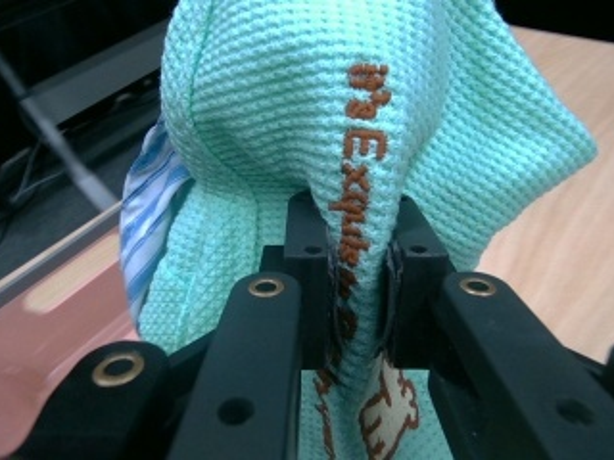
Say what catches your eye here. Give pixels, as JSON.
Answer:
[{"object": "blue-and-white striped cloth", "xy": [141, 230]}]

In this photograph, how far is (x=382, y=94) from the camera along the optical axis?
8.5 cm

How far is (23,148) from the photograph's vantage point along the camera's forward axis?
159.4 cm

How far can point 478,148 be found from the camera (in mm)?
102

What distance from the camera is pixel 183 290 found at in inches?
4.75

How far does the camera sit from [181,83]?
0.098 meters

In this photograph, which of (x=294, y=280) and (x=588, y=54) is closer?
(x=294, y=280)

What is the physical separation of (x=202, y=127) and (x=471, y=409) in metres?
0.083

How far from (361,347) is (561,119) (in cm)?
7.2

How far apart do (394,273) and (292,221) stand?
0.082 ft

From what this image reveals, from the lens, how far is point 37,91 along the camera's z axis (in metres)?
1.521

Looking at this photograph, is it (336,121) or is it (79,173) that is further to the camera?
(79,173)

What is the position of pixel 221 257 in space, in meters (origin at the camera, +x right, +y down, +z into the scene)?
(-0.023, 0.008, 0.115)

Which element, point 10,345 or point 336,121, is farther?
point 10,345

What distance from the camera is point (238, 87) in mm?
93

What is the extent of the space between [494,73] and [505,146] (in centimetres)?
1.8

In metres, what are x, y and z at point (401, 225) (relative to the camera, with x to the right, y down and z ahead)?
(0.021, -0.001, 0.091)

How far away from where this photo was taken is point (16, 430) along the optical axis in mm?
293
